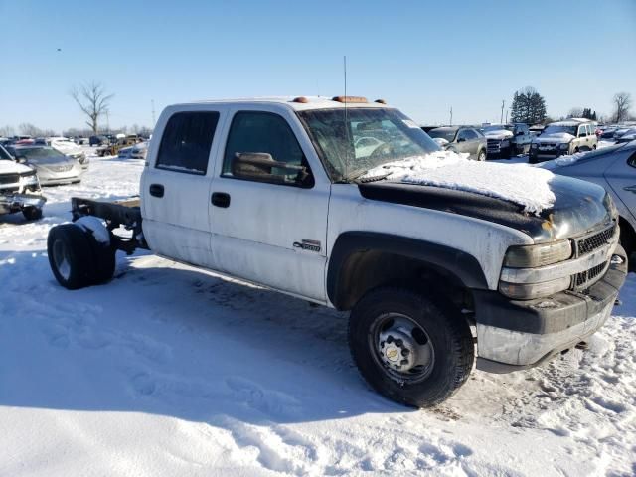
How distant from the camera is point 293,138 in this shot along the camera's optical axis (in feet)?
12.6

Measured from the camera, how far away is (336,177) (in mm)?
3574

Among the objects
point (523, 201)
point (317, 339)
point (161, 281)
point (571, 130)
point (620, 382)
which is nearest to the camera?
point (523, 201)

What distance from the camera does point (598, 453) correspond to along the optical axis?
2.77 meters

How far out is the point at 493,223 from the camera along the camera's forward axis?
113 inches

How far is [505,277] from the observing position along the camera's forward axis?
281cm

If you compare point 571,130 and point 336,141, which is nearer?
point 336,141

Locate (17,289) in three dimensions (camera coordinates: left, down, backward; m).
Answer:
(3.38, 0.57, -5.71)

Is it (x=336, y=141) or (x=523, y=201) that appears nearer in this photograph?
(x=523, y=201)

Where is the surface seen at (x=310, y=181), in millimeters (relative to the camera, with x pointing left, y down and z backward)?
(53, -409, -3637)

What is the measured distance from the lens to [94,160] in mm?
32625

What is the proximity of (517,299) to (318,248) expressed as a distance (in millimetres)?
1378

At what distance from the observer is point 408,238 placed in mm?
3115

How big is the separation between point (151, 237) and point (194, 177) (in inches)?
37.3

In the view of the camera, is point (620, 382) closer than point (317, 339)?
Yes

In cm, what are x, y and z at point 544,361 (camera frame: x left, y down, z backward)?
(-131, 71, -295)

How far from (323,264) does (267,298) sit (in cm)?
184

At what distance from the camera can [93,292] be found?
550 cm

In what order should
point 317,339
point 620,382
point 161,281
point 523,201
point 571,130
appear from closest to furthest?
point 523,201
point 620,382
point 317,339
point 161,281
point 571,130

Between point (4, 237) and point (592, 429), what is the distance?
9138 millimetres

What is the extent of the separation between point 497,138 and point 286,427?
2434cm

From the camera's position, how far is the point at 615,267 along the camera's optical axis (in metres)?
3.66

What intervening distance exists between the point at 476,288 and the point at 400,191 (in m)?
0.77
